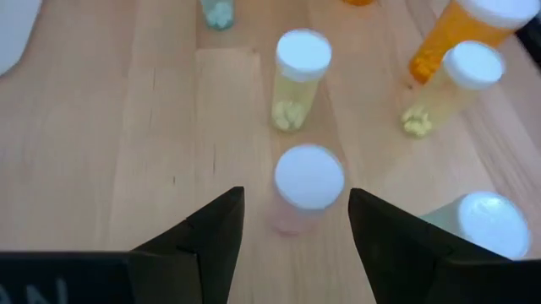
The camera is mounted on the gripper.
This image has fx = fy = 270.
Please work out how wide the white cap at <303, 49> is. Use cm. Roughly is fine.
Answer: 3 cm
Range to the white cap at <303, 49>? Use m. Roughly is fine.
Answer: 0.13 m
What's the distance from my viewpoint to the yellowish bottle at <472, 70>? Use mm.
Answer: 138 mm
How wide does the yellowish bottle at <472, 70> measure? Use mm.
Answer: 26 mm
